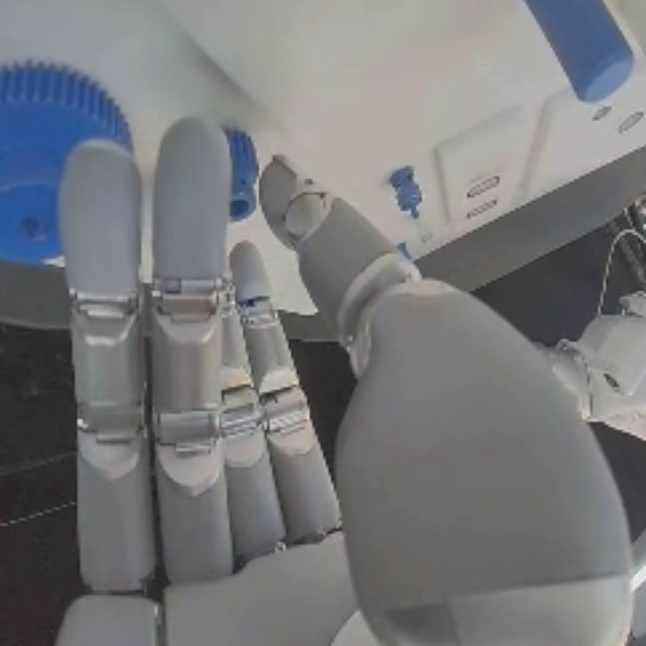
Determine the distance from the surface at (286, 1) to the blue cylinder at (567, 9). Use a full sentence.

The segment joining the surface at (286, 1) and the blue cylinder at (567, 9) has a length of 0.064 meters.

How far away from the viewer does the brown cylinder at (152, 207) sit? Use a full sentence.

I can't answer that: there isn't a brown cylinder in the photo.

